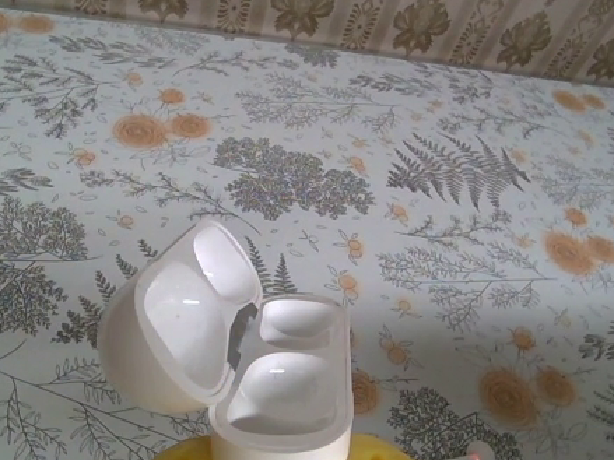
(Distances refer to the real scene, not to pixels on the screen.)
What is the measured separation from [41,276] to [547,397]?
0.335 metres

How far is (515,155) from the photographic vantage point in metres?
0.554

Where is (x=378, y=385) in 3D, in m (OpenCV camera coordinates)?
(0.044, 0.096, 0.334)

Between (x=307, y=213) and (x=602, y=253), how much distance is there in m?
0.268

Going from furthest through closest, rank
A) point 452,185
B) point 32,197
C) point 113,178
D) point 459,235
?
point 452,185, point 459,235, point 113,178, point 32,197

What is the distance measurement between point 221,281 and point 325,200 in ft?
1.076

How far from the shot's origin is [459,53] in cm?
68.2

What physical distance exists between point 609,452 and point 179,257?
1.192ft

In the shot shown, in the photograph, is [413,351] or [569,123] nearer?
[413,351]

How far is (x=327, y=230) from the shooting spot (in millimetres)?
411

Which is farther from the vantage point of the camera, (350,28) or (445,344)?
(350,28)

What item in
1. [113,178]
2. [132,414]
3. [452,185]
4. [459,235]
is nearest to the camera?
[132,414]

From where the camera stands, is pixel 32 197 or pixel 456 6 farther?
pixel 456 6

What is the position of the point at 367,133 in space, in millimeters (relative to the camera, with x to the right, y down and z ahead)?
(54, -87, 509)

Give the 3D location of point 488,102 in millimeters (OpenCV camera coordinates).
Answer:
(194, -135, 610)

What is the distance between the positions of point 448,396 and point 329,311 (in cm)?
26.0

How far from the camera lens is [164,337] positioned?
0.252ft

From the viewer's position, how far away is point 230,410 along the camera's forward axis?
7.7 centimetres

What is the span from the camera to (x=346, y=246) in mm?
405

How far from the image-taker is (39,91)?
0.422 meters

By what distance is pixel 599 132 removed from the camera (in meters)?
0.637

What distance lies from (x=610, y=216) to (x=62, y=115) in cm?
49.2

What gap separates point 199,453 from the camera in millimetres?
78
